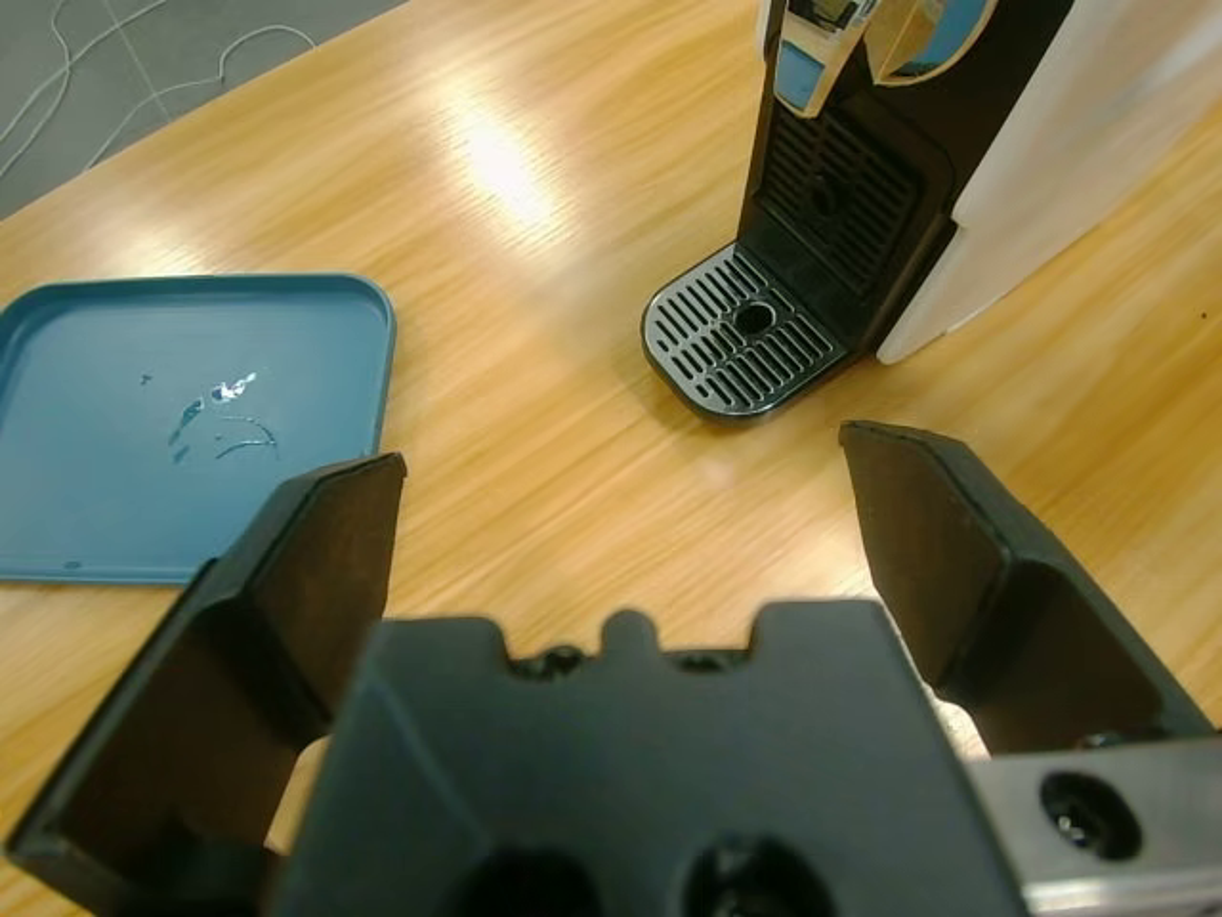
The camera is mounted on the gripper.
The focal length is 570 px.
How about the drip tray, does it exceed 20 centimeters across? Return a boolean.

False

